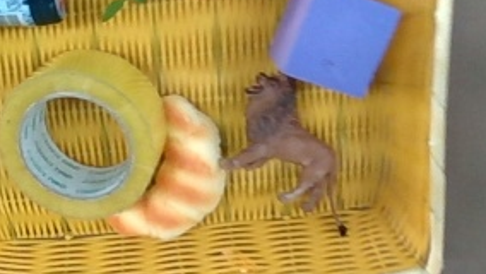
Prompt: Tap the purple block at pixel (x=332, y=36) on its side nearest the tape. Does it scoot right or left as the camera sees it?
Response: right

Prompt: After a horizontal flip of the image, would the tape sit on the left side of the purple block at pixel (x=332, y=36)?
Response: no

